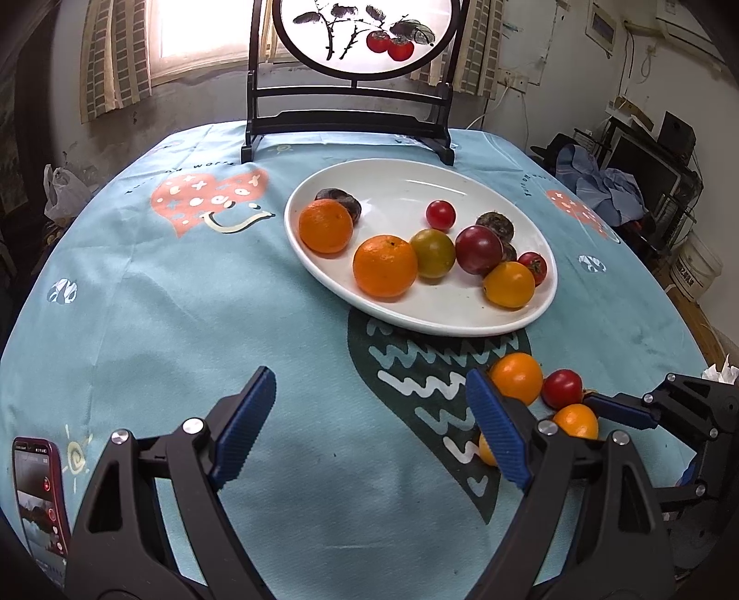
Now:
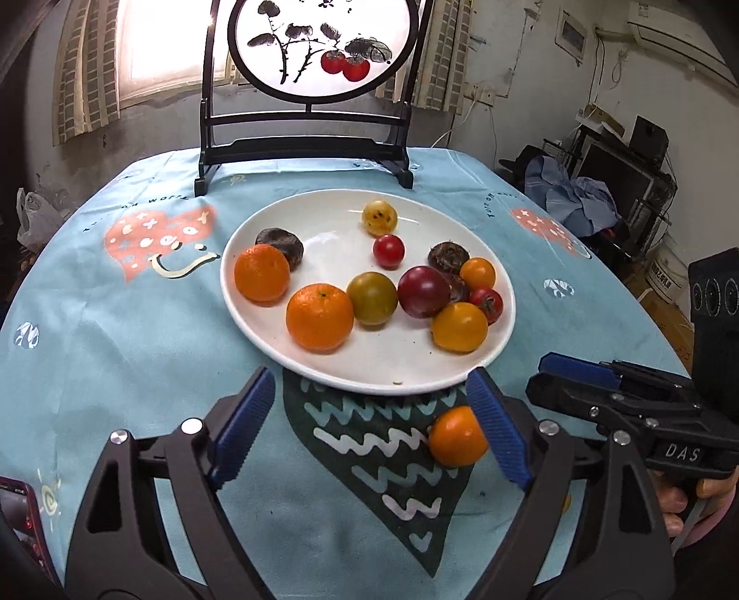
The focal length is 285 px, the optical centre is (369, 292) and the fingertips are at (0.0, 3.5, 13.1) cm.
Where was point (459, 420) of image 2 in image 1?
[513, 366]
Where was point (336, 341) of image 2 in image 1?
[401, 288]
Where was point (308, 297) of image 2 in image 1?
[378, 244]
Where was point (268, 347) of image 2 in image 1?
[339, 287]
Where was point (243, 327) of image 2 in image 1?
[314, 270]
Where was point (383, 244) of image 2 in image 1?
[435, 208]
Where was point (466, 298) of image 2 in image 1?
[515, 259]
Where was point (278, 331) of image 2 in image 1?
[342, 279]
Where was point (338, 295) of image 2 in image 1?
[405, 245]
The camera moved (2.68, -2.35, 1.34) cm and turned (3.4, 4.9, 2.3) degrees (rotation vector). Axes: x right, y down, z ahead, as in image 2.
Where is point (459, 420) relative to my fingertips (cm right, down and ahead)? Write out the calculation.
Match in image 1: (513, 366)
Lens distortion: too large to triangulate
Depth ≈ 14.3 cm
Right of the camera ≈ 5.1 cm
Down from the camera ≈ 7.2 cm
From the fingertips = (right, down, depth) - fingertips = (5.1, 7.2, 14.3) - (0.0, 3.5, 13.1) = (5.1, 3.7, 1.2) cm
Between the fingers? no
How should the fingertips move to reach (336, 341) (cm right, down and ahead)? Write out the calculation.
Match in image 1: (401, 288)
Lens distortion: small
With the camera's turn undone = (401, 288) rotated by (-3.4, -4.9, -2.3) degrees = (377, 304)
Shift in x = 377 - 336 = 41 px
Pixels from centre = 377 - 369 = 8 px
Depth = (focal length * move right - pixels from centre * move ahead) / shift = (285 * 2.68 - 8 * 1.34) / 41 = (763.8 - 10.72) / 41 = 753.08 / 41 = 18.4 cm
Right of the camera = (x - centre x) * depth / focal length = (336 - 369) * 18.4 / 285 = -2.1 cm
Down from the camera = (y - centre y) * depth / focal length = (341 - 292) * 18.4 / 285 = 3.2 cm
From the fingertips = (right, down, depth) - fingertips = (-2.1, 3.2, 18.4) - (0.0, 3.5, 13.1) = (-2.1, -0.3, 5.3) cm
Between the fingers? no
